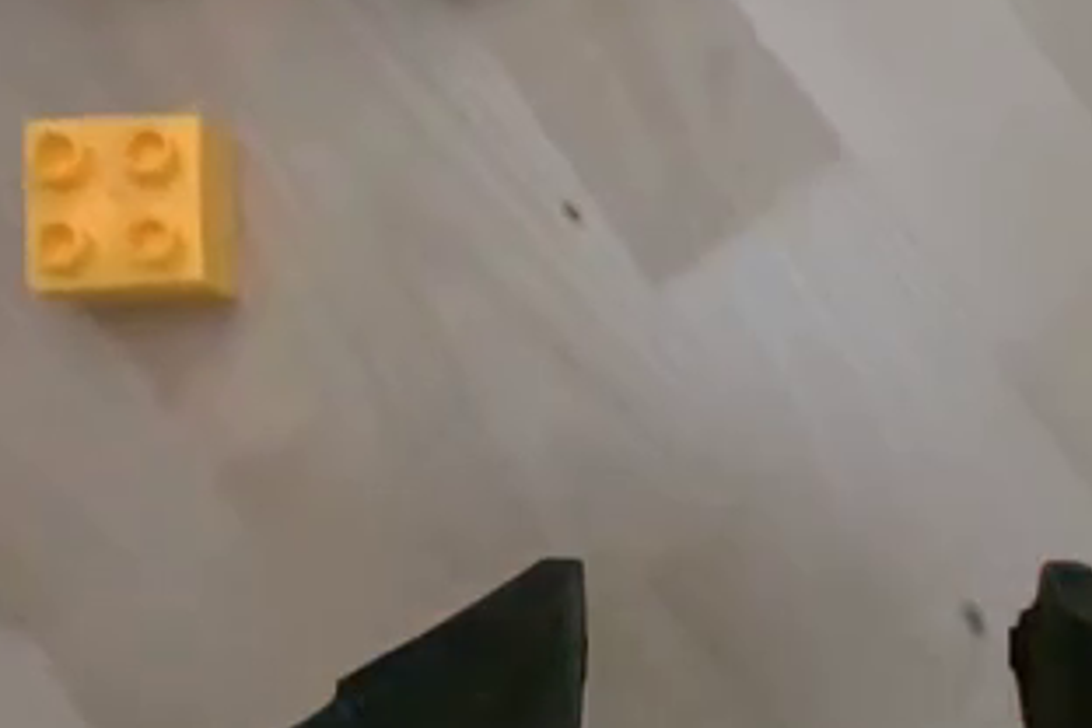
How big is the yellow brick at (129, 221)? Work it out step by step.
Physical span ~ 3.3 cm
Opposite edges: (129, 117), (129, 299)
Apparent span = 299 - 117 = 182 px
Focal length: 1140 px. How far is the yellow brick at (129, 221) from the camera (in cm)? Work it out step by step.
Distance from the camera = focal length * physical span / apparent span = 1140 * 3.3 / 182 = 20.7 cm
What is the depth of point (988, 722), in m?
0.229
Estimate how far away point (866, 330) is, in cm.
23.1
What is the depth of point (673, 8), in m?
0.233
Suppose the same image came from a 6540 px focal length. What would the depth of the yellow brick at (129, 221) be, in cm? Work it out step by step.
Distance from the camera = focal length * physical span / apparent span = 6540 * 3.3 / 182 = 118.6 cm
